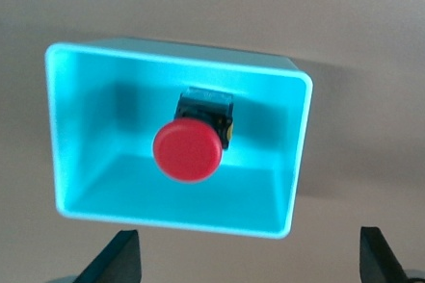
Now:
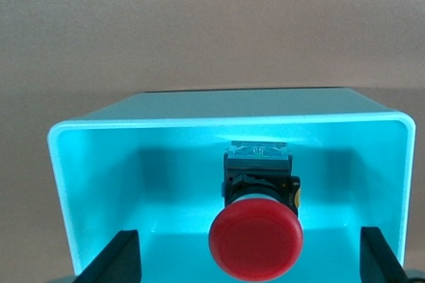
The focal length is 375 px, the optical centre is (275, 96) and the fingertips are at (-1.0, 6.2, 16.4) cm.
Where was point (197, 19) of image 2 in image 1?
out of view
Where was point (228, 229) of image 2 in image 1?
[168, 139]
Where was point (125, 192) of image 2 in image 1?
[100, 112]
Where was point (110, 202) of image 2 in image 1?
[87, 116]
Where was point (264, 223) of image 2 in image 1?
[194, 138]
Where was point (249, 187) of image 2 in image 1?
[191, 116]
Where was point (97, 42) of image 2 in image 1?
out of view
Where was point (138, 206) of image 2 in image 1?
[109, 127]
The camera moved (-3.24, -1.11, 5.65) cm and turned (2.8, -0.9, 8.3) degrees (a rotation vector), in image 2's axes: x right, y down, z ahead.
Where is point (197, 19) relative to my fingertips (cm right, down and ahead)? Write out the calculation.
In image 1: out of view, so can't triangulate
Depth ≈ 20.2 cm
Right of the camera = (x − centre x) × depth ÷ focal length = (197 − 275) × 20.2 ÷ 375 = -4.2 cm
Down from the camera = (y − centre y) × depth ÷ focal length = (19 − 96) × 20.2 ÷ 375 = -4.1 cm
From the fingertips = (right, down, depth) − fingertips = (-4.2, -4.1, 20.2) − (-1.0, 6.2, 16.4) = (-3.2, -10.3, 3.8) cm
Is that point where the fingertips would close? no
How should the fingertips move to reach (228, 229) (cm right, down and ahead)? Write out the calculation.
In image 1: (168, 139)
Lens distortion: small
Corrected for the turn = (168, 139) rotated by (-2.8, 0.9, -8.3) degrees = (182, 172)
Parallax in y = 172 − 229 = -57 px
Pixels from centre = 172 − 96 = 76 px
Depth = (focal length × move down − pixels from centre × move ahead) ÷ parallax = (375 × (-1.11) − 76 × 5.65) ÷ (-57) = (-416.25 − 429.4) ÷ (-57) = -845.65 ÷ (-57) = 14.8 cm
Right of the camera = (x − centre x) × depth ÷ focal length = (228 − 275) × 14.8 ÷ 375 = -1.9 cm
Down from the camera = (y − centre y) × depth ÷ focal length = (229 − 96) × 14.8 ÷ 375 = 5.2 cm
From the fingertips = (right, down, depth) − fingertips = (-1.9, 5.2, 14.8) − (-1.0, 6.2, 16.4) = (-0.9, -1.0, -1.6) cm
Is that point where the fingertips would close? maybe
